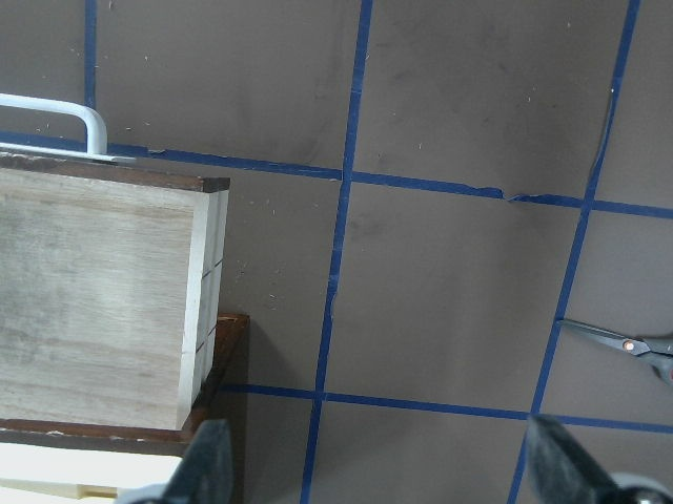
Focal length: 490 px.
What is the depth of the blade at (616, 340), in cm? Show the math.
Physical size ≈ 10.1 cm
Opposite edges: (560, 322), (648, 351)
Size in the image = √((648 − 560)² + (351 − 322)²) = 93 px
Depth = focal length × physical size / size in the image = 490 × 10.1 / 93 = 53.2 cm
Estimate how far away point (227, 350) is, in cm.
42.6
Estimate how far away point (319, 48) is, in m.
0.437
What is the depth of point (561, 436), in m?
0.128
